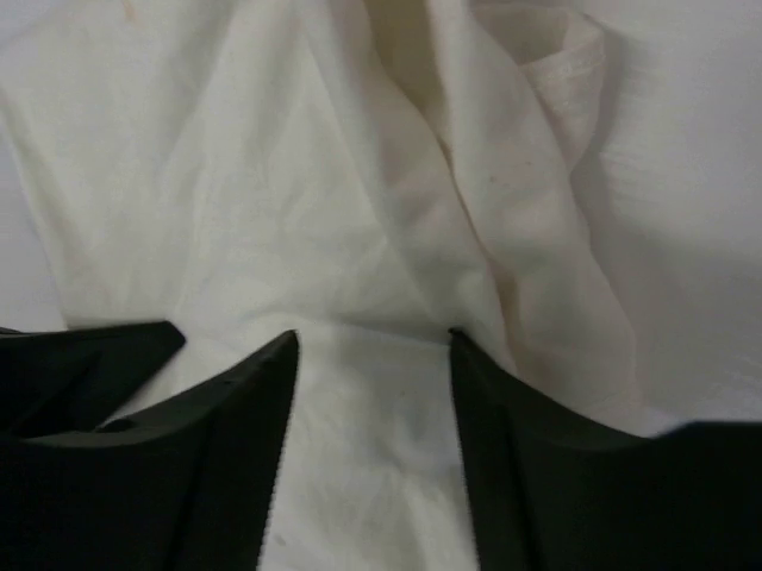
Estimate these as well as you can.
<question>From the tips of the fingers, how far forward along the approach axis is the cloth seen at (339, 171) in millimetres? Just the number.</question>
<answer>56</answer>
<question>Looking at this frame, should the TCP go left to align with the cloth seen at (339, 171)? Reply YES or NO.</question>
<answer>YES.</answer>
